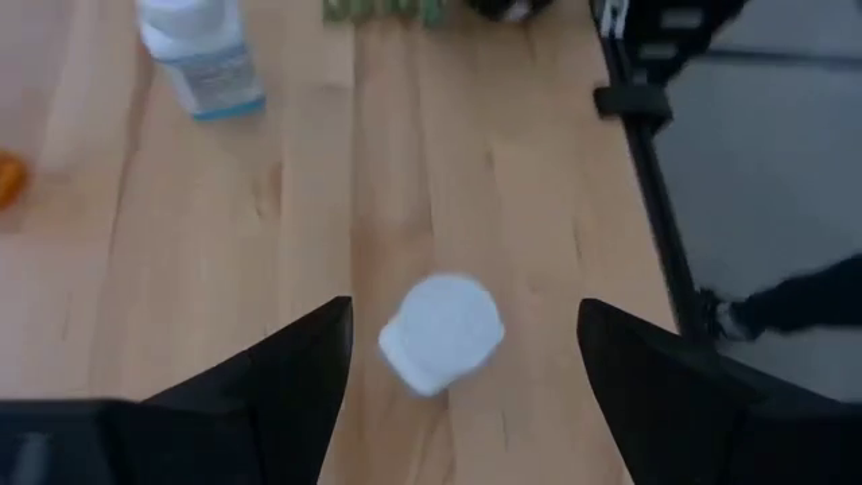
The left/right displacement of the white-capped white round bottle @ (442, 332) relative to the tool tip is 0.7 cm left.
On the wrist cam picture, the white-capped white round bottle @ (442, 332) is away from where the fingers aim, vertically, by 3.1 cm down.
Only counting the approach direction, the white-capped white round bottle @ (442, 332) is forward of the fingertip plane by 4.8 cm.
